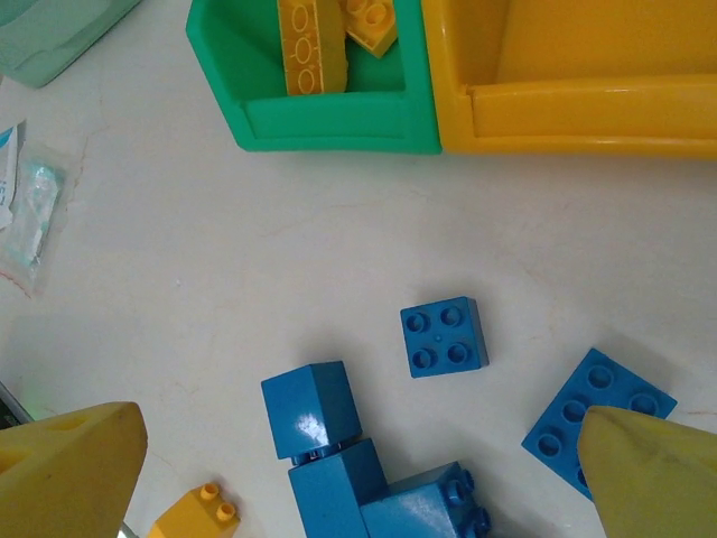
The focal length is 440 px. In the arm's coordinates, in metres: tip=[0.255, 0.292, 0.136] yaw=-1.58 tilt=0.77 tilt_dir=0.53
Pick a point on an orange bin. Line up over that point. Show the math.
Orange bin: pixel (564, 100)
Where the gripper would land: (481, 383)
Offset right in the picture ~ 0.044 m
Offset up in the picture ~ 0.105 m
Picture right, in the arm's axes = (cos(yaw), sin(yaw)) = (cos(-1.58), sin(-1.58)) = (-0.009, -1.000)
Picture up, in the arm's axes = (-sin(yaw), cos(yaw)) = (1.000, -0.009)
Move = offset right * picture right + offset up * picture up = 0.044 * (-0.009, -1.000) + 0.105 * (1.000, -0.009) = (0.105, -0.045) m
Target = tip + move = (0.255, 0.292) + (0.105, -0.045) = (0.360, 0.247) m
Distance to move = sqrt(0.105**2 + (-0.045)**2) = 0.114 m
Already lined up (within 0.02 m)? 0.114 >= 0.02, so no
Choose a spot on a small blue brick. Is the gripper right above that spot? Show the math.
Small blue brick: pixel (441, 331)
Where the gripper would land: (481, 383)
Offset right in the picture ~ -0.012 m
Offset up in the picture ~ 0.024 m
Picture right, in the arm's axes = (cos(yaw), sin(yaw)) = (cos(-1.58), sin(-1.58)) = (-0.009, -1.000)
Picture up, in the arm's axes = (-sin(yaw), cos(yaw)) = (1.000, -0.009)
Move = offset right * picture right + offset up * picture up = -0.012 * (-0.009, -1.000) + 0.024 * (1.000, -0.009) = (0.024, 0.012) m
Target = tip + move = (0.255, 0.292) + (0.024, 0.012) = (0.279, 0.304) m
Distance to move = sqrt(0.024**2 + 0.012**2) = 0.027 m
Lined up (within 0.02 m)? 0.027 >= 0.02, so no
